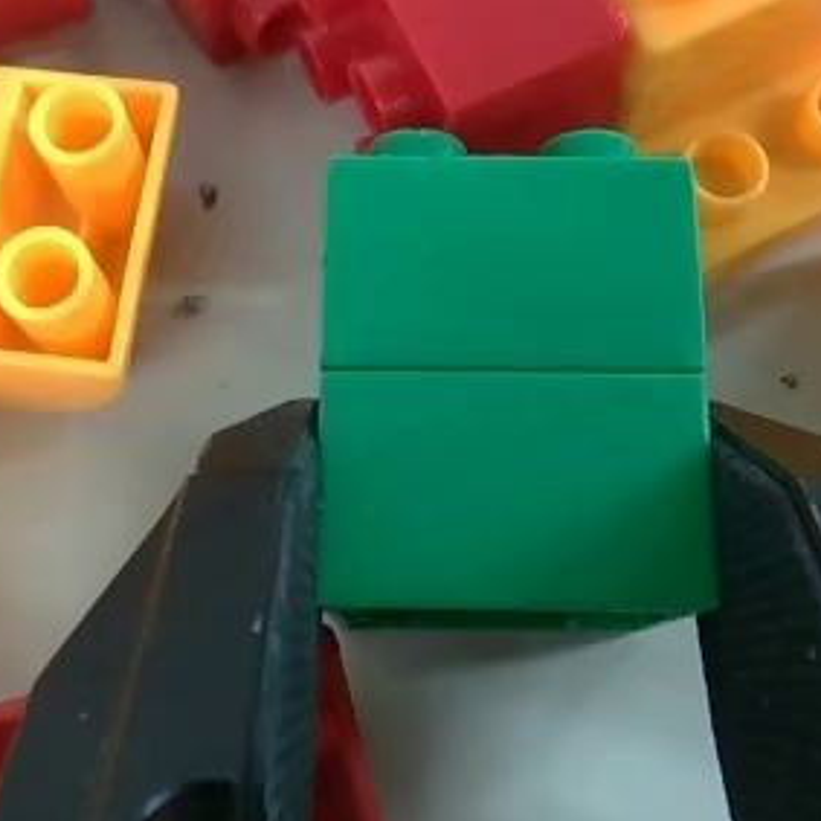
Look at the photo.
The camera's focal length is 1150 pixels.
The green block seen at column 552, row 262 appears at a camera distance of 9.0 cm.
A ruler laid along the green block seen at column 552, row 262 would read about 2.9 cm.
